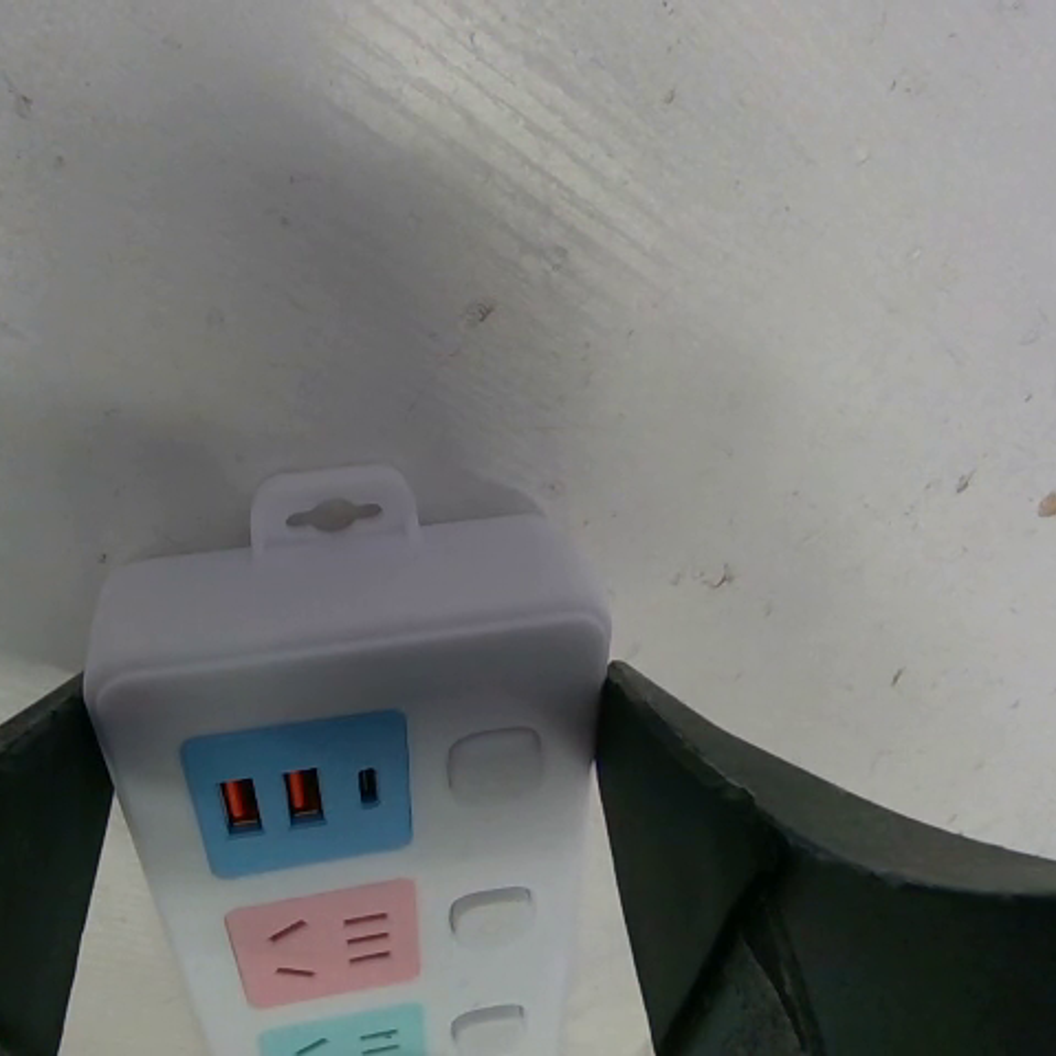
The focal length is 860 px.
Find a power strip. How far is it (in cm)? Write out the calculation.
Position in the image: (344, 709)
Endpoints: (108, 761), (590, 761)
Size in the image = 590 − 108 = 482 px
Actual size ≈ 7.4 cm
Distance = focal length × actual size ÷ size in the image = 860 × 7.4 ÷ 482 = 13.2 cm
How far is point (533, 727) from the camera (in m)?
0.132
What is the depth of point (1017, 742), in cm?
21.0
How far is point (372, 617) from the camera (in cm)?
12.0
